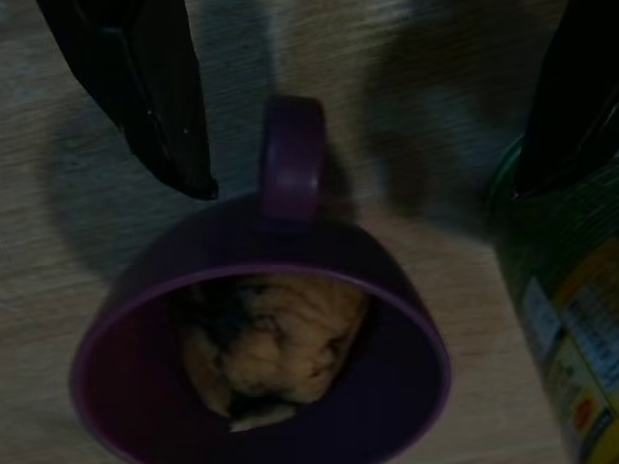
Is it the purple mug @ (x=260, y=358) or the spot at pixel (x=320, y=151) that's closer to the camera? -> The spot at pixel (x=320, y=151)
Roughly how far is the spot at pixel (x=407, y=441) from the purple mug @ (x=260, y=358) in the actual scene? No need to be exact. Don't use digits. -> Five centimetres
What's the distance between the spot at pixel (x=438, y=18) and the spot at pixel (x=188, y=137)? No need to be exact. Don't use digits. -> Nine centimetres
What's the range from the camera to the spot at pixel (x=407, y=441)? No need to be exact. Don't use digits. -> Fifteen centimetres
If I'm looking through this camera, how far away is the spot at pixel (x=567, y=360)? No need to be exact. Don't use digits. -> Eleven centimetres
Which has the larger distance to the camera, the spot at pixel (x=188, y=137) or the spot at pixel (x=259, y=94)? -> The spot at pixel (x=259, y=94)
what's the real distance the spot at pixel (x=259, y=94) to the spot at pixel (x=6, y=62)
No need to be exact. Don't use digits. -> Seven centimetres
